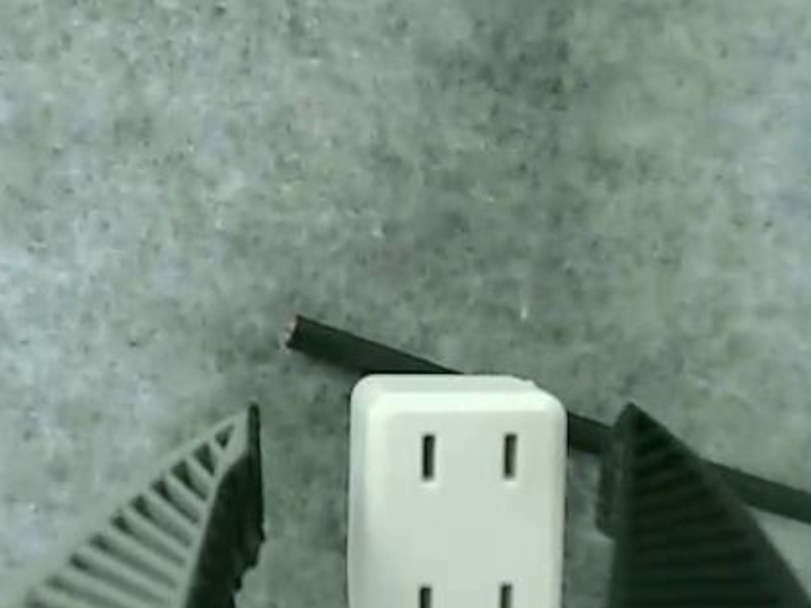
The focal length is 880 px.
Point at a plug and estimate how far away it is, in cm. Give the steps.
Pixel: (457, 455)
Opposite edges: (347, 561), (562, 561)
Apparent span = 562 - 347 = 215 px
Real span ≈ 3.1 cm
Depth = focal length × real span / apparent span = 880 × 3.1 / 215 = 12.7 cm
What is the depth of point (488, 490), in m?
0.126
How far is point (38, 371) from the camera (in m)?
0.138
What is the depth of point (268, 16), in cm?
14.6
